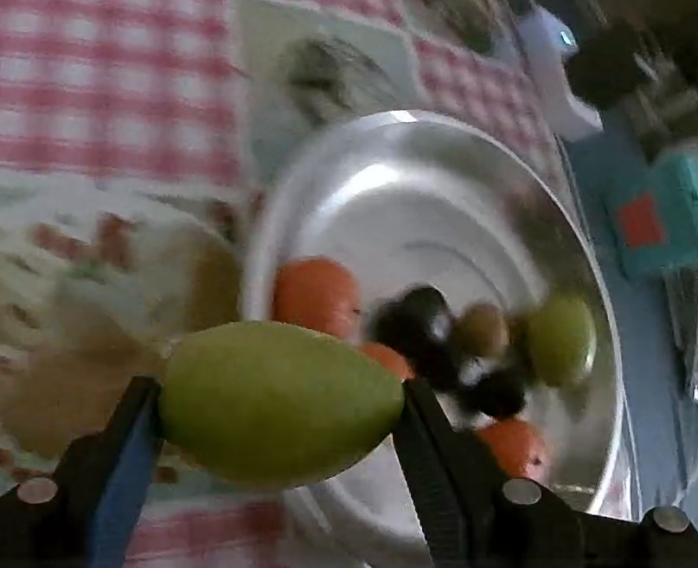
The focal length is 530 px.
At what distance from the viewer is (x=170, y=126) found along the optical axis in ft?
0.666

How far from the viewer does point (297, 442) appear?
0.334 ft

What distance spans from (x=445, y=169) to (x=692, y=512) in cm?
39.3

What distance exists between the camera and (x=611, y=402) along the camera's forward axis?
0.274 metres

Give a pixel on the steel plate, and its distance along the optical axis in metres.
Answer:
(435, 191), 0.274 metres

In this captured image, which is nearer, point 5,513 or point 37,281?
point 5,513

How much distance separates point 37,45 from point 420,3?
25.8cm

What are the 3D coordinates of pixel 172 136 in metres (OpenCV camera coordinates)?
(-0.071, -0.060, 0.203)

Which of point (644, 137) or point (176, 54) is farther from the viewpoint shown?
point (644, 137)

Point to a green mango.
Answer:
[278, 403]

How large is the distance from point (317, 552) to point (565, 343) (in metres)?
0.161

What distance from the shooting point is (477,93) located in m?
0.335

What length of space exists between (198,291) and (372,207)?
0.095 m

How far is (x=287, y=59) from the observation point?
0.819 ft

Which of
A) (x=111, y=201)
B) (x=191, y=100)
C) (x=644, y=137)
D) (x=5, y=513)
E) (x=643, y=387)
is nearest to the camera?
(x=5, y=513)

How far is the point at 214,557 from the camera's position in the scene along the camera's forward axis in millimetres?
167

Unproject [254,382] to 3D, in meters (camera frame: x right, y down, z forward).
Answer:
(-0.018, 0.019, 0.102)

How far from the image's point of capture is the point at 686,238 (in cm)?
33.4

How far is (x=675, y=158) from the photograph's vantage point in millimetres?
339
